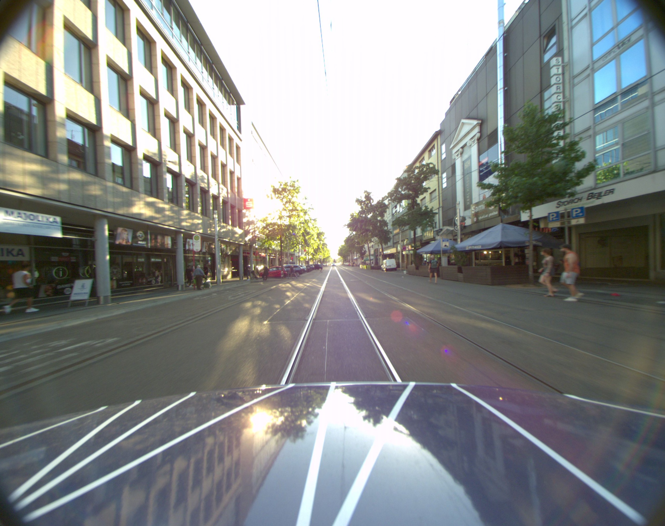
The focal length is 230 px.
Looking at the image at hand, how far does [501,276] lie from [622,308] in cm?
524

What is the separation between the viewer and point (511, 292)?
33.5 ft

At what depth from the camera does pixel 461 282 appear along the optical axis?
14.7 metres

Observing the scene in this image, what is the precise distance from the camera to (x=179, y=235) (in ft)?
49.5

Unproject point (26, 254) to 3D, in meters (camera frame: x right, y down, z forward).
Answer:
(-13.12, -0.49, 9.96)

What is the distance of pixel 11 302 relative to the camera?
9.65 metres

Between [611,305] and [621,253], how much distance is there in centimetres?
963

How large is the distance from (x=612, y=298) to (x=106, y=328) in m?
16.3

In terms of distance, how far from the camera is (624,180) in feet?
34.5

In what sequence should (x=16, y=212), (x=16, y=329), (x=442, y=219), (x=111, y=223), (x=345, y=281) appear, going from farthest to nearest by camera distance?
(x=442, y=219) > (x=345, y=281) > (x=111, y=223) > (x=16, y=212) > (x=16, y=329)

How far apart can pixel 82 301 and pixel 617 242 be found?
86.4ft

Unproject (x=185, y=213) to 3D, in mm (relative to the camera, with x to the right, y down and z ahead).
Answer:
(-9735, -3430, 15337)

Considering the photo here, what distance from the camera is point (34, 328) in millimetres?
6548

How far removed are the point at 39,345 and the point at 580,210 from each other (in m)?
17.9

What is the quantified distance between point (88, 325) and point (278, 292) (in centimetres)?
845

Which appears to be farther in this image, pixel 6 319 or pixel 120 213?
pixel 120 213

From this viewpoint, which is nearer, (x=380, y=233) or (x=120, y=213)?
(x=120, y=213)

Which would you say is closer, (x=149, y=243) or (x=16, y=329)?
(x=16, y=329)

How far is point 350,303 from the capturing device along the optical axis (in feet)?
30.9

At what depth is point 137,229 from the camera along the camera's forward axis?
42.8 ft

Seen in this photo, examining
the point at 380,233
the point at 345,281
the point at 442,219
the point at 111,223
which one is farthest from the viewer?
the point at 380,233

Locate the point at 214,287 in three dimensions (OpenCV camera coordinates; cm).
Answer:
(-889, 162, 1735)

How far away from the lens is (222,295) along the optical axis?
1373 centimetres
